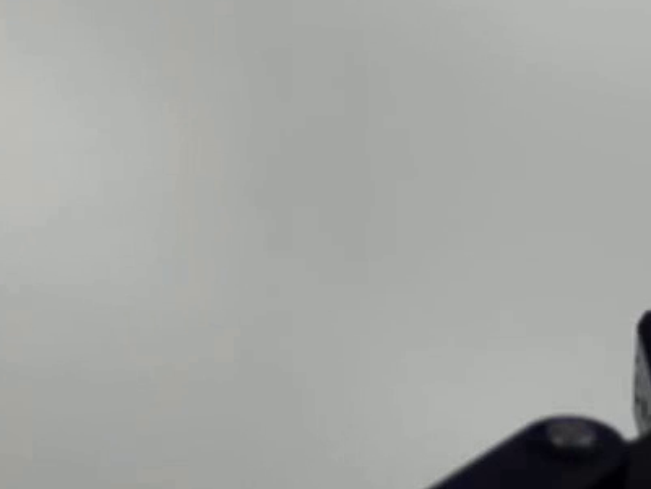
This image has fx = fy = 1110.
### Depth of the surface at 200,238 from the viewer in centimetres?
That's 44 cm.

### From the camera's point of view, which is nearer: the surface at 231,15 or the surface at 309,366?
Looks like the surface at 309,366.

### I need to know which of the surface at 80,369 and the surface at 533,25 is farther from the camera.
The surface at 533,25 is further.

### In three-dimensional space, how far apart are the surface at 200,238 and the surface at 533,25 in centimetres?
Best guess: 24 cm.

